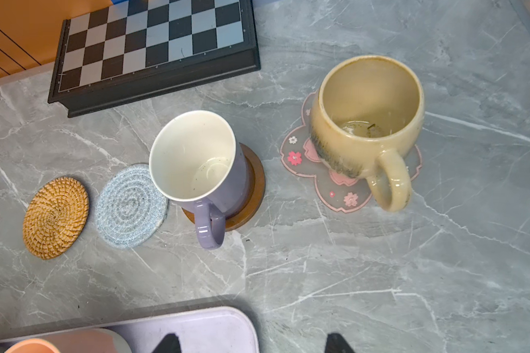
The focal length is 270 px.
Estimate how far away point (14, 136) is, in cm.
45.0
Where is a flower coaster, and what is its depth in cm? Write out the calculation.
Position in the image: (343, 192)
Endpoints: (298, 126), (347, 212)
Apparent size = √((347 − 298)² + (212 − 126)²) = 99 px
True size ≈ 11.6 cm
Distance from the camera = focal length × true size / apparent size = 270 × 11.6 / 99 = 31.6 cm
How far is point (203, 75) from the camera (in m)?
0.392
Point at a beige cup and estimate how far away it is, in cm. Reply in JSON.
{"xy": [367, 115], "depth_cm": 30.9}
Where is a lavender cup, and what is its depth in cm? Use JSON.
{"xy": [198, 167], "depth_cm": 33.0}
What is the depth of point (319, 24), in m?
0.388
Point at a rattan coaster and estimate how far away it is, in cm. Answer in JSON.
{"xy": [58, 209], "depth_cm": 37.8}
